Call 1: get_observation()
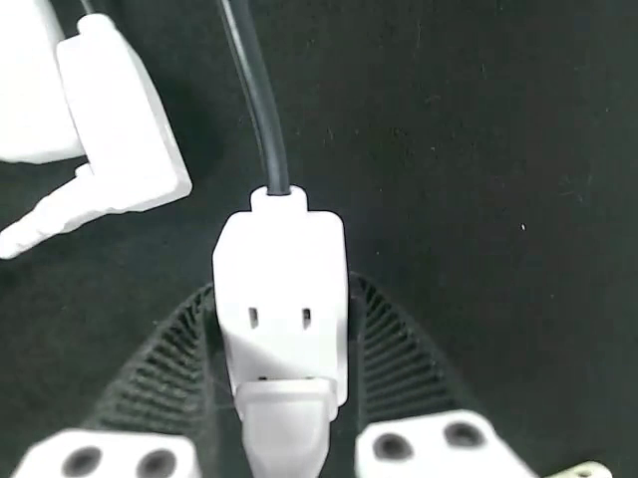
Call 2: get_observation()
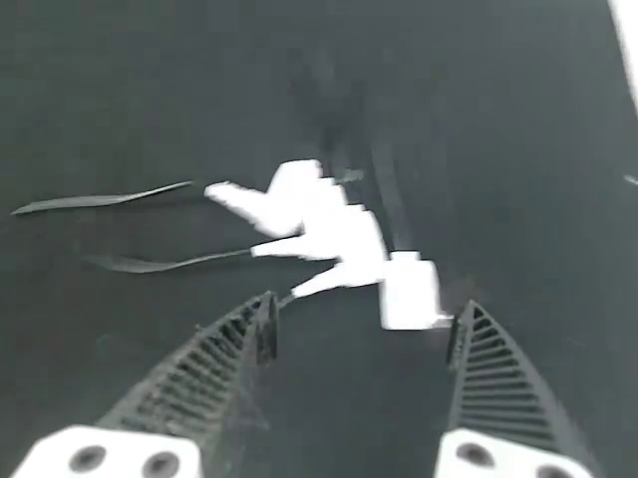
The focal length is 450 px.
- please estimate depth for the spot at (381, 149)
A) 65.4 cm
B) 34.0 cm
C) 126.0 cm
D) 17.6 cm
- B
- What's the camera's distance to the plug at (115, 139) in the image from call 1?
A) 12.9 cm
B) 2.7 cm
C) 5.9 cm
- A
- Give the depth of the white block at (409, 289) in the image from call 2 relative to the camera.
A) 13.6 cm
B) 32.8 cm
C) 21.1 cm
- B
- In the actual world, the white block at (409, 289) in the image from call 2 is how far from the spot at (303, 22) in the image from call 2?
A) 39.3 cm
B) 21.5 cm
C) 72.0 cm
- B
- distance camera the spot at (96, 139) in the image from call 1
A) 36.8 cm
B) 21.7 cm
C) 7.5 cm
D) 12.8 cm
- D
